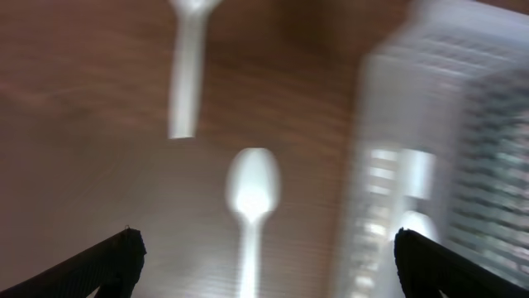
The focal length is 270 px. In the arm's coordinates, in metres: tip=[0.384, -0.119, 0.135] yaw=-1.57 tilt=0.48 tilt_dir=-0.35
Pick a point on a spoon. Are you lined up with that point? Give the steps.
Spoon: pixel (252, 189)
Where the gripper would land: (236, 186)
Gap right in the image ≈ 0.015 m
Gap up in the image ≈ -0.003 m
Image right, in the arm's axes = (cos(yaw), sin(yaw)) = (cos(-1.57), sin(-1.57)) = (0.001, -1.000)
Image up, in the arm's axes = (-sin(yaw), cos(yaw)) = (1.000, 0.001)
Move = gap right · image right + gap up · image up = 0.015 · (0.001, -1.000) + (-0.003) · (1.000, 0.001) = (-0.003, -0.015) m
Goal = tip + move = (0.384, -0.119) + (-0.003, -0.015) = (0.381, -0.134) m
Distance to move = √((-0.003)² + (-0.015)²) = 0.015 m
Lined up (within 0.02 m)? 0.015 < 0.02, so yes
